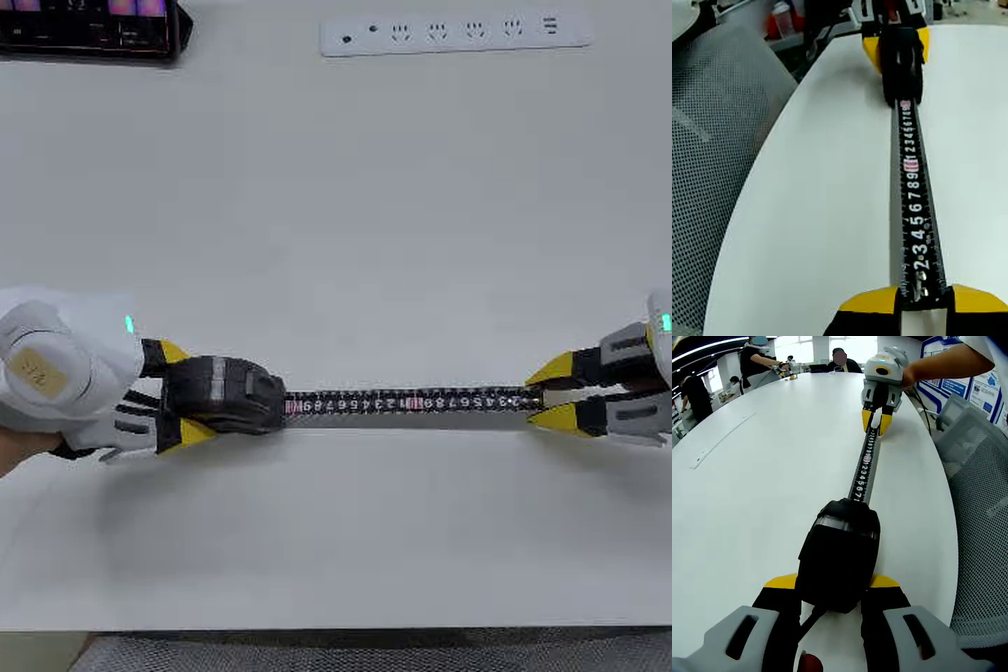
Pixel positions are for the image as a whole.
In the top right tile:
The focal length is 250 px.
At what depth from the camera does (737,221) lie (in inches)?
8.41

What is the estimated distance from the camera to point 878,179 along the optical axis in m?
0.20

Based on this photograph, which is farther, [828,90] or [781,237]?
[828,90]

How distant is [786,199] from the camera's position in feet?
0.71

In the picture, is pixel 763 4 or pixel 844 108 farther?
pixel 763 4

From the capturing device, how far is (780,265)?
0.563 ft

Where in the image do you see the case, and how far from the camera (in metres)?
[900, 65], 0.245 metres

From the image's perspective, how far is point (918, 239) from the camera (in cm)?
13.2

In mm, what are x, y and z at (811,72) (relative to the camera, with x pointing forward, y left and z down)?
(430, 59, -166)

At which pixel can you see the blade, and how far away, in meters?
[912, 204], 0.155 meters

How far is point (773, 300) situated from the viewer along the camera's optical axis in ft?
0.50

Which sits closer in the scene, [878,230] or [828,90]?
[878,230]

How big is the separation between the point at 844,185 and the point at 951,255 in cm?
10.2

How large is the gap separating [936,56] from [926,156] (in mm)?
250

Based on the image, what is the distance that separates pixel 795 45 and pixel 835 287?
1.21 meters

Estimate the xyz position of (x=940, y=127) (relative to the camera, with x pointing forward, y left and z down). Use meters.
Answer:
(0.227, -0.097, -0.040)

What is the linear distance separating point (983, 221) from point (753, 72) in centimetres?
34.2

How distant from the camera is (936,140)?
216 millimetres

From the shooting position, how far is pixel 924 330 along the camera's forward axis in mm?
113
